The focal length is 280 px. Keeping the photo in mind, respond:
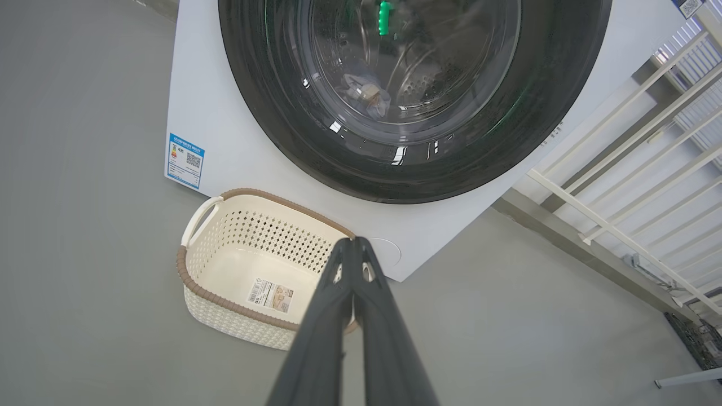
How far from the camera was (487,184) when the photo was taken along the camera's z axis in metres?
0.465

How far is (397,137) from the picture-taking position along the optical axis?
455 millimetres

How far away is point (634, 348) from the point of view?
106.5 cm

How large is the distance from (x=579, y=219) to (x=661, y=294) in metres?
0.678

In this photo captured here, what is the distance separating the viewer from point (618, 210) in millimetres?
1332

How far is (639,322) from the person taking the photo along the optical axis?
1.263 metres

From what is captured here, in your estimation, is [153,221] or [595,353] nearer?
[153,221]

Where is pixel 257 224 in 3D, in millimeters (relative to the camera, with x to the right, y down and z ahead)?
(-192, 50, 521)

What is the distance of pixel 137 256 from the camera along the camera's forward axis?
1.435 feet

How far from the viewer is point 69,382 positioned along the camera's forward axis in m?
0.302

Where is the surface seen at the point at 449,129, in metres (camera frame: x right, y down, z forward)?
(0.140, -0.105, 0.421)

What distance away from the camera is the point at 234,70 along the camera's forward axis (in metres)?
0.372

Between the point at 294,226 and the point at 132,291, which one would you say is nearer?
the point at 132,291

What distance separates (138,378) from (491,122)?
0.578 meters

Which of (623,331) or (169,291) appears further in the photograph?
(623,331)

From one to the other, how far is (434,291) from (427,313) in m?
0.081

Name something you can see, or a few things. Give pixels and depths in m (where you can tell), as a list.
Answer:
- clothes (367,94)
- white railing (632,153): 1.165 m
- low kerb (569,242): 1.356 m

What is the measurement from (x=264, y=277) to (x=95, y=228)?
0.931ft
